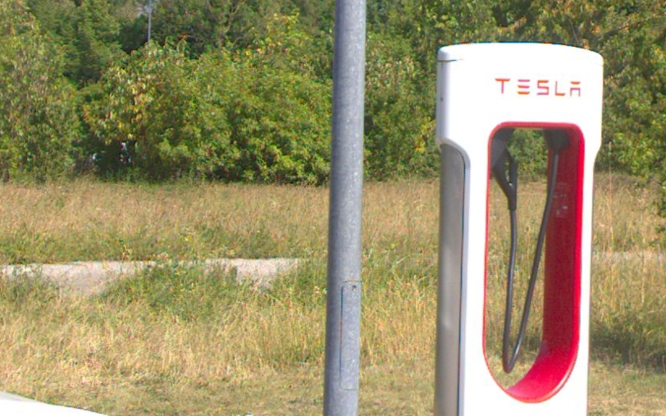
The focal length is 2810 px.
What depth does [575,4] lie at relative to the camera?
42.6 metres

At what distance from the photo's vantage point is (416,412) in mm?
13128

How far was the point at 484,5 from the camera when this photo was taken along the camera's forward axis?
41.9 meters

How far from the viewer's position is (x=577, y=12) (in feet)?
136

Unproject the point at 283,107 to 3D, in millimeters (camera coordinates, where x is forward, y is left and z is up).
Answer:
(37052, 652, 1324)

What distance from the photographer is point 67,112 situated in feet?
117

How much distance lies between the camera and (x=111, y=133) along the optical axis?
1595 inches

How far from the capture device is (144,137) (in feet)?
122

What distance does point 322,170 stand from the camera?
3704 cm

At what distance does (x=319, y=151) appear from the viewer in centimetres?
3688
